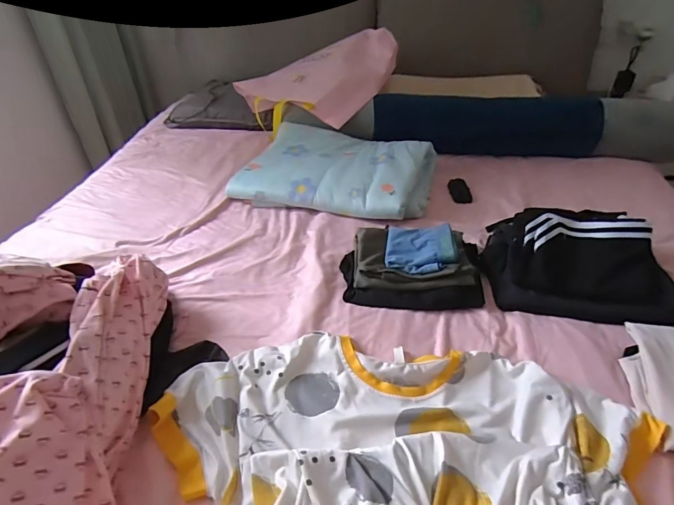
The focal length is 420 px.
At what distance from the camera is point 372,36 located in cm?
142.2

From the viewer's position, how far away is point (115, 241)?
102.2 centimetres

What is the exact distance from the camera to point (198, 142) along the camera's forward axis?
1.50 m

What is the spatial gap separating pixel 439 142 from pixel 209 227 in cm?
82.3

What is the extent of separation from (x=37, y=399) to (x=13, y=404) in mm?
28

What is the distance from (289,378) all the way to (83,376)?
0.29m

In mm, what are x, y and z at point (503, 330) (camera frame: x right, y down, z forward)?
(308, 145, 770)

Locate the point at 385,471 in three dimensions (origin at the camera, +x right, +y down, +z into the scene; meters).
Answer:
(0.064, 0.286, 0.544)

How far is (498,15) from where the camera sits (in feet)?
5.65

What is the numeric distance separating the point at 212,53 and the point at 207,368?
5.681ft

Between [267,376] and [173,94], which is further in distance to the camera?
[173,94]

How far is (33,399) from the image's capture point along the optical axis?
19.50 inches

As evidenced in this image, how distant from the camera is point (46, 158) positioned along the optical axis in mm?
1665

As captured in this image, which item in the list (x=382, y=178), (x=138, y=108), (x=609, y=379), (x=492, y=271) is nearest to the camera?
(x=609, y=379)

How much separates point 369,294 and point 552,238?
37.9cm

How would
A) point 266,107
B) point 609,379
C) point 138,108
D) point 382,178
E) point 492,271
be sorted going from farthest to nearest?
point 138,108 → point 266,107 → point 382,178 → point 492,271 → point 609,379

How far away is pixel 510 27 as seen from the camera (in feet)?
5.68

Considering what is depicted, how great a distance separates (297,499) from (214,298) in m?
0.45

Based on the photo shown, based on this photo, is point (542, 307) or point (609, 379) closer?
point (609, 379)

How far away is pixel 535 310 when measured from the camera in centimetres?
78.8

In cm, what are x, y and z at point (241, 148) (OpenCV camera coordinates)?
(-33.3, -36.7, 146.7)

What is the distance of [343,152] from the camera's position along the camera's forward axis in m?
1.23
